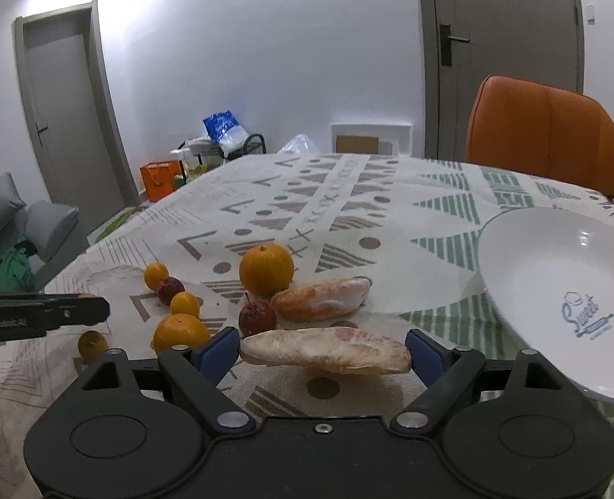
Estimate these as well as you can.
what is distance of the point at (345, 330) to the camera
Report lengths in cm.
13.5 cm

What distance separates the point at (511, 238) from the camera, in cm?
21.0 cm

I'd like the distance from the camera to the point at (369, 35). Report lengths in cm.
128.7 cm

What distance is the point at (439, 94) from the camera at, in cm?
131.7 cm

Looking at this photo, what's the depth of the point at (142, 157), in cm?
242.4 cm

